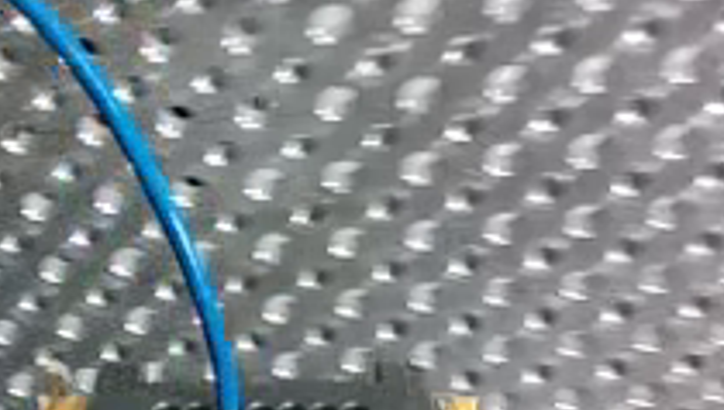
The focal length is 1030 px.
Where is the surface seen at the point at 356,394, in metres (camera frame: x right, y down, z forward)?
(-0.001, 0.023, 0.125)

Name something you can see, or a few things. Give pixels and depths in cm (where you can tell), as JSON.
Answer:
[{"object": "thin blue cable", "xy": [146, 170]}, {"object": "perforated table", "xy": [625, 156], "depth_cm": 26.6}]

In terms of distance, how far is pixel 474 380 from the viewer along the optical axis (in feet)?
0.990

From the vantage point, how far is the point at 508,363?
298 mm

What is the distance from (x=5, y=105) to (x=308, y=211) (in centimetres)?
8.1

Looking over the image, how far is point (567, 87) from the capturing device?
10.06 inches

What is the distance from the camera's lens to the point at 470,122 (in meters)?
0.259

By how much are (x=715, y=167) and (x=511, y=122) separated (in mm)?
52

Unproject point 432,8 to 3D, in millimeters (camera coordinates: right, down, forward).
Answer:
(16, -44, 244)

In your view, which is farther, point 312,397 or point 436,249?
point 436,249

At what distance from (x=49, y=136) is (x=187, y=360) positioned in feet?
0.255

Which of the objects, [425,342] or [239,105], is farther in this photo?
[425,342]

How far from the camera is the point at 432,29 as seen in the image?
0.247m

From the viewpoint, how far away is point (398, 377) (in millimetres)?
129

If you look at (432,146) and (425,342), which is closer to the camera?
(432,146)

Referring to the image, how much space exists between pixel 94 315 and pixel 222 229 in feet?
0.155

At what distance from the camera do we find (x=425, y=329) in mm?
291

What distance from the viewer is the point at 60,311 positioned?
0.934 ft
